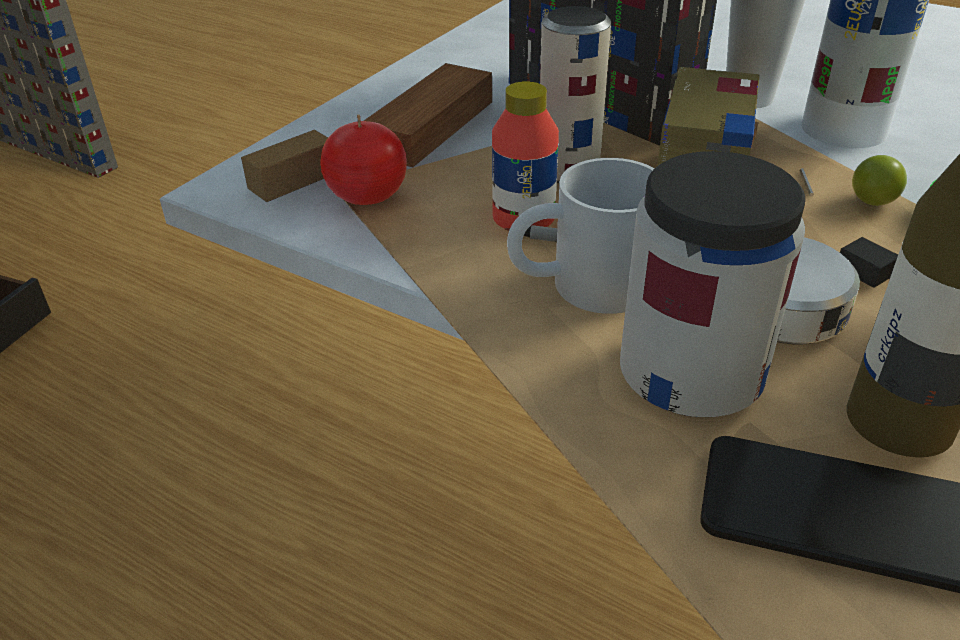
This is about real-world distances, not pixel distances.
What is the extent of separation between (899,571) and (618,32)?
51.0cm

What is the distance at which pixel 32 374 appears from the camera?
4.820 feet

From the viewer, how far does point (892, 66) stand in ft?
2.384

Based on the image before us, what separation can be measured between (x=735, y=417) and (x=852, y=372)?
9.0 cm

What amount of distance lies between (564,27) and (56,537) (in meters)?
1.005

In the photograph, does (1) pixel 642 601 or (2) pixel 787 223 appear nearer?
(2) pixel 787 223

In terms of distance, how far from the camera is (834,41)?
2.412 feet

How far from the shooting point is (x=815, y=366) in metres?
0.545

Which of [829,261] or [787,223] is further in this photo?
[829,261]

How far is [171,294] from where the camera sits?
164.1 centimetres

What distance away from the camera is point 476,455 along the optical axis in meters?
1.309

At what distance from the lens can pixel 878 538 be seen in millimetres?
432

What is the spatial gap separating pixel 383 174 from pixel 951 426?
42.4 cm

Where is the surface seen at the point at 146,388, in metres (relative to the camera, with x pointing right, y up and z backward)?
(-0.555, -0.114, -1.437)

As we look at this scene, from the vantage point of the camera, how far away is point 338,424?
1.365 m

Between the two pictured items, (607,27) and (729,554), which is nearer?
(729,554)

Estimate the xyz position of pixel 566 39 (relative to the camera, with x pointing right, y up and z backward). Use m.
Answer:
(0.065, 0.210, -0.647)
